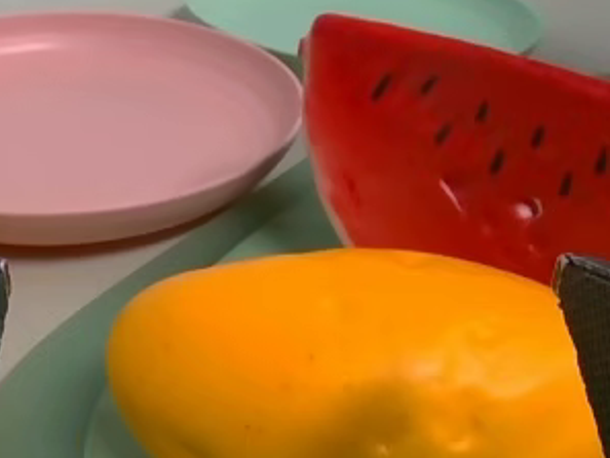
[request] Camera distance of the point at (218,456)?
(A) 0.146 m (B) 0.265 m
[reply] A
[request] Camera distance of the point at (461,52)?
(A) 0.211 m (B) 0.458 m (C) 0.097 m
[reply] A
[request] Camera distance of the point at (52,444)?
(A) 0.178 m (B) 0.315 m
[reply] A
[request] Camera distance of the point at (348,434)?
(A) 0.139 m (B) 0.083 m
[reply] A
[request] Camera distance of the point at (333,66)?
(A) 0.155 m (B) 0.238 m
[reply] B
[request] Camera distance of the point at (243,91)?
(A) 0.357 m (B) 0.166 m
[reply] A
